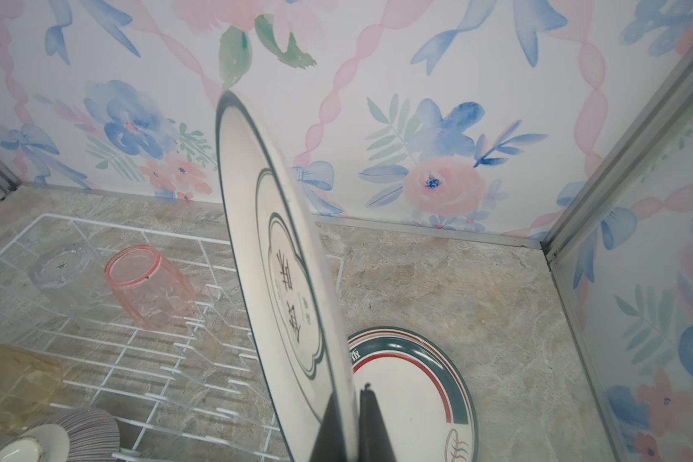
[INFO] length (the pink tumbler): 4.7 inches
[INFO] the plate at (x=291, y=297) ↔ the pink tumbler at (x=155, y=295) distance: 12.1 inches
